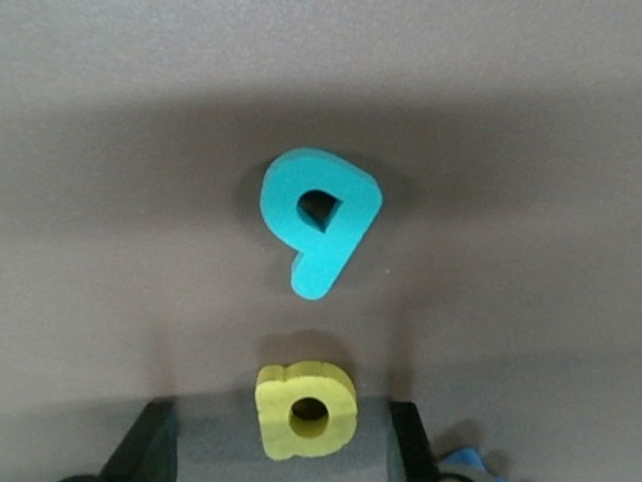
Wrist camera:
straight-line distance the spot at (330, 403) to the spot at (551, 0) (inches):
4
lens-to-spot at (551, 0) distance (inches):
5
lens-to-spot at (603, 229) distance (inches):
6
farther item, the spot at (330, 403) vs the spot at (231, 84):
spot at (330, 403)
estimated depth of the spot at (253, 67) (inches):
5
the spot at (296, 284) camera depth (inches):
6
